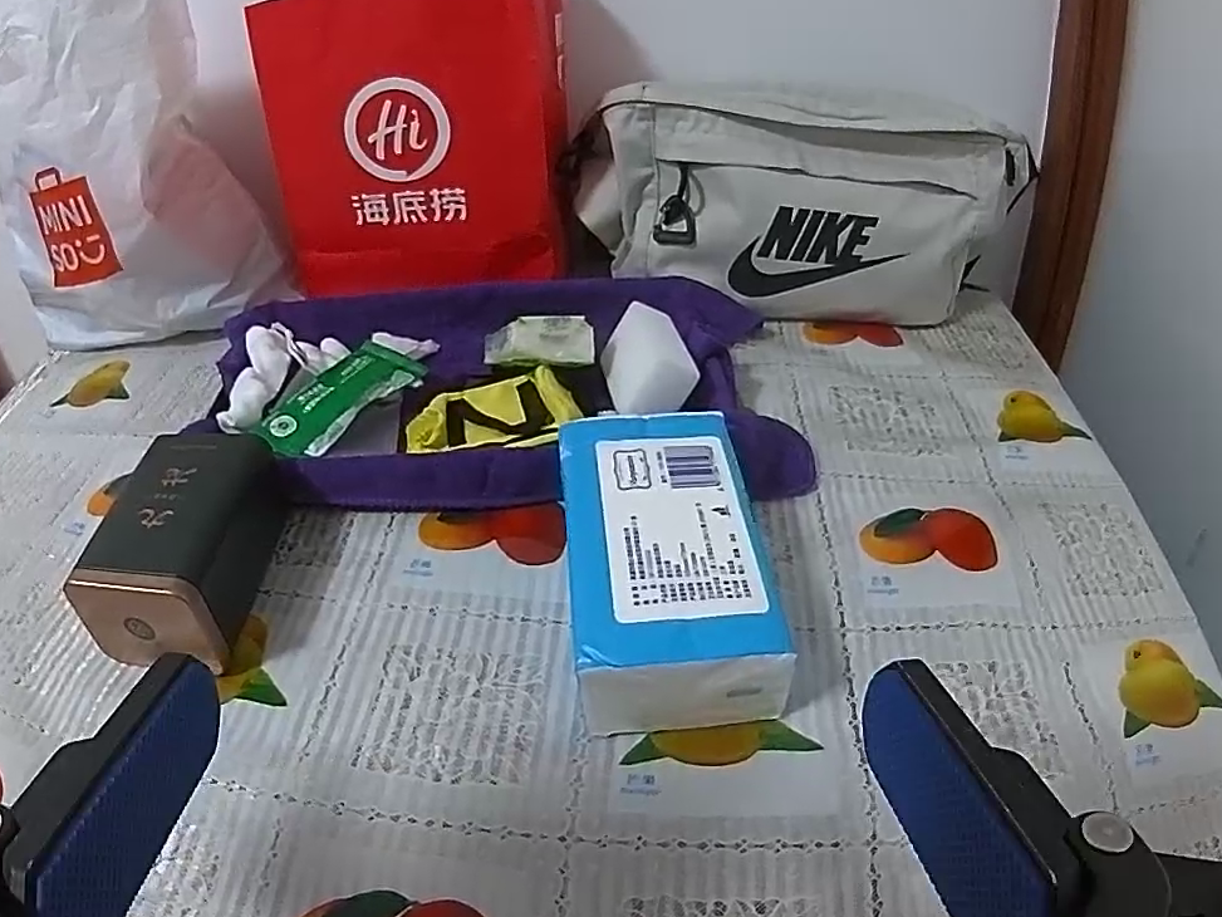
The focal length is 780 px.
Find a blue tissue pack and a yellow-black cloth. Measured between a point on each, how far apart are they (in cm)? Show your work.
Blue tissue pack: at (672, 555), depth ≈ 32.5 cm
Yellow-black cloth: at (490, 411), depth ≈ 47.9 cm
Offset in the image plane ≈ 11.1 cm
Depth offset = 47.9 - 32.5 = 15.4 cm
Straight-line distance = sqrt(offset in the image plane^2 + depth offset^2) = sqrt(11.1^2 + 15.4^2) = 19.0 cm
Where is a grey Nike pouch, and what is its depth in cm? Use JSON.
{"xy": [804, 204], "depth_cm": 53.5}
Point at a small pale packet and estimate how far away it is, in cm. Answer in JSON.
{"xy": [543, 342], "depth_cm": 47.1}
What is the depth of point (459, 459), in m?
0.420
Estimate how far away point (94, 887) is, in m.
0.068
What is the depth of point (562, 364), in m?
0.479
